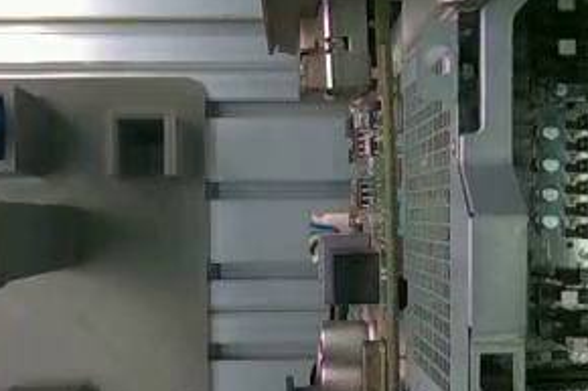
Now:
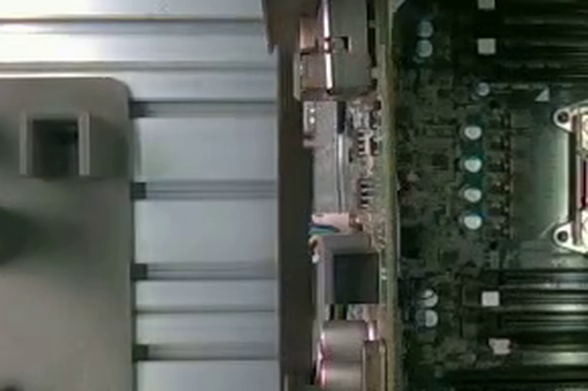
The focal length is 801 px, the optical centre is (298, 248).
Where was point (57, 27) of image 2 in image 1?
[132, 27]
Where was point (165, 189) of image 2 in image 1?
[239, 189]
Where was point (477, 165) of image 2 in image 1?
[554, 165]
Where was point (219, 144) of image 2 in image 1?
[295, 144]
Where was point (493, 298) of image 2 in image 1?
[572, 297]
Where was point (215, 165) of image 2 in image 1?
[291, 165]
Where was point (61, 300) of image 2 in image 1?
[138, 300]
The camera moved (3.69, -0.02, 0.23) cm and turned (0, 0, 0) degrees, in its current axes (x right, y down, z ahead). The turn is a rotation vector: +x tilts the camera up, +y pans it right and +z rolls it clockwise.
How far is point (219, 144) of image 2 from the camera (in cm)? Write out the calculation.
In image 1: (295, 144)
Lens distortion: small
Without the rotation = (295, 144) rotated by (0, 0, 0) degrees = (295, 144)
Parallax in x = 295 − 219 = 76 px
Pixels from centre = 295 − 298 = -3 px
Depth = (focal length × move right − pixels from centre × move ahead) / parallax = (801 × 3.69 − (-3) × 0.23) / 76 = (2955.69 − (-0.69)) / 76 = 2956.38 / 76 = 38.9 cm
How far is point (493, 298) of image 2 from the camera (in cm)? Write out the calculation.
In image 1: (572, 297)
Lens distortion: small
Without the rotation = (572, 297) rotated by (0, 0, 0) degrees = (572, 297)
Parallax in x = 572 − 493 = 79 px
Pixels from centre = 572 − 298 = 274 px
Depth = (focal length × move right − pixels from centre × move ahead) / parallax = (801 × 3.69 − 274 × 0.23) / 79 = (2955.69 − 63.02) / 79 = 2892.67 / 79 = 36.6 cm
